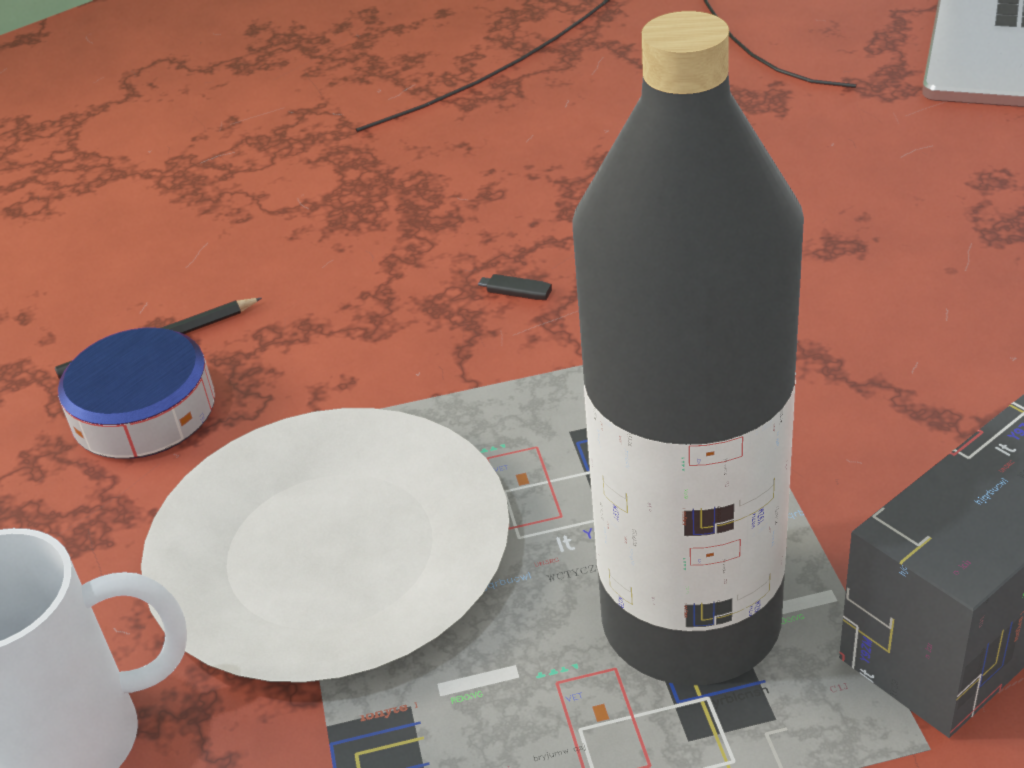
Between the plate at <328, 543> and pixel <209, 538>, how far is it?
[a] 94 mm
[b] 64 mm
[b] 64 mm
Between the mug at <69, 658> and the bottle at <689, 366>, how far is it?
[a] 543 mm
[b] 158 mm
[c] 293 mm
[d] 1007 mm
[c] 293 mm
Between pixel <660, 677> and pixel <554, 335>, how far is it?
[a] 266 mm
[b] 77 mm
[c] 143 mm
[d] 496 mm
[a] 266 mm
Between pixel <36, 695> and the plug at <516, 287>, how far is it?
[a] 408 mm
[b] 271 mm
[a] 408 mm
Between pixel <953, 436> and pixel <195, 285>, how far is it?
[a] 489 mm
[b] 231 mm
[a] 489 mm
